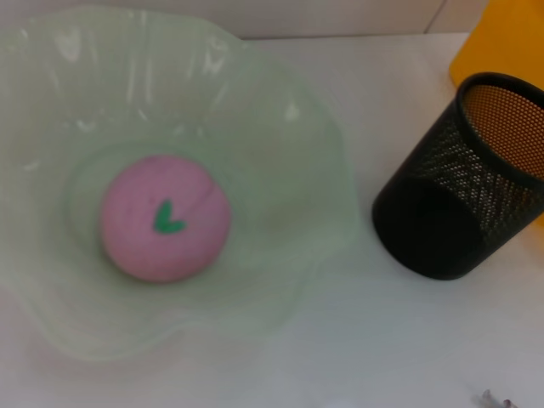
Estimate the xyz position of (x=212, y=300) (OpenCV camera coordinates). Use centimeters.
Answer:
(-2.9, 5.0, 27.7)

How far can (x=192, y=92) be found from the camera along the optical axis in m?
0.33

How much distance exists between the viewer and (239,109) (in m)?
0.33

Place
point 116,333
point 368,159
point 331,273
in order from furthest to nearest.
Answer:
point 368,159
point 331,273
point 116,333

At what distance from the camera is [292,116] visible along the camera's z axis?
1.062ft

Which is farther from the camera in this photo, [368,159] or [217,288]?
[368,159]

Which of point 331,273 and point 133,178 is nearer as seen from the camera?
point 133,178

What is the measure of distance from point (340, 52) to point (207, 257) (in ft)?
0.86

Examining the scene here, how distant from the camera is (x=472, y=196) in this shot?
28.0 cm

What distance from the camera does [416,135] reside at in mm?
416

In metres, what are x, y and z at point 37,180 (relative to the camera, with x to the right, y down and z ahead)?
(-0.127, -0.014, 0.290)

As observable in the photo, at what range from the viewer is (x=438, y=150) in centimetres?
28.7

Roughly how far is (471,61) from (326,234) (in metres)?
0.26

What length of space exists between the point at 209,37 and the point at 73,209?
0.438ft

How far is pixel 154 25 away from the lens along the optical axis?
31.5 centimetres

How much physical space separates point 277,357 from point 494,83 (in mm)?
199

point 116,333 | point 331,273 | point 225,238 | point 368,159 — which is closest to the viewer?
point 116,333

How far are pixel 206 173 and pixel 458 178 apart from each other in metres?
0.14

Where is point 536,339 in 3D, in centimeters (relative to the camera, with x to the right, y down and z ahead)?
(17.1, 8.5, 33.2)

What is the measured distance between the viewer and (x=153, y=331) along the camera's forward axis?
25.4 cm

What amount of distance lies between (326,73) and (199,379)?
27.5cm

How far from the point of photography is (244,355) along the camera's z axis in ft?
0.88
